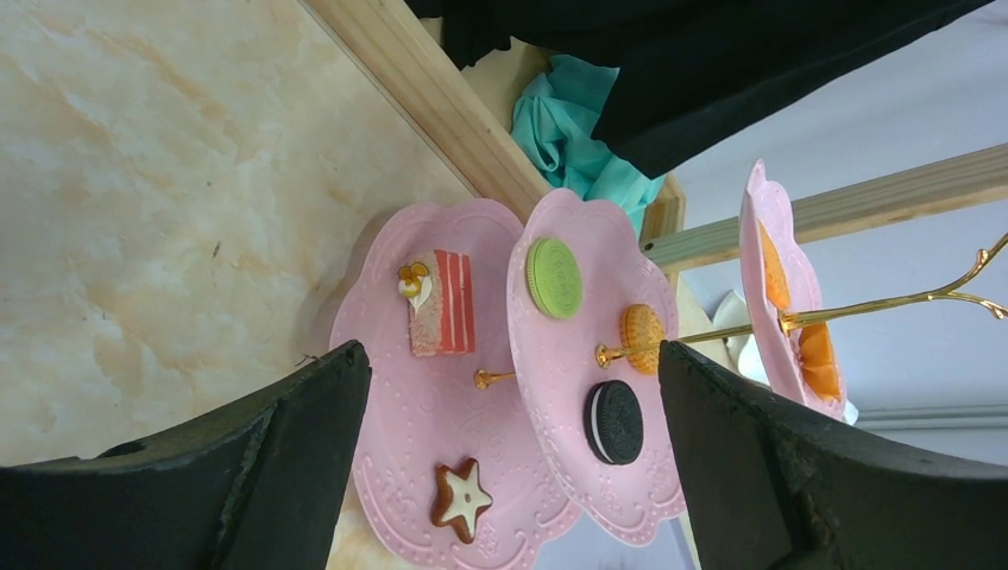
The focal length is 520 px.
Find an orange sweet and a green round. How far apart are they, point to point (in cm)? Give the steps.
Orange sweet: at (779, 296), depth ≈ 21.9 cm
Green round: at (550, 270), depth ≈ 27.4 cm
Difference in the image plane ≈ 9.5 cm
Depth difference = 27.4 - 21.9 = 5.5 cm
Straight-line distance = √(difference in the image plane² + depth difference²) = √(9.5² + 5.5²) = 11.0 cm
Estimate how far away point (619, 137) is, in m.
0.355
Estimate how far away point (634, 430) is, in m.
0.289
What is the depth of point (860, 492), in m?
0.063
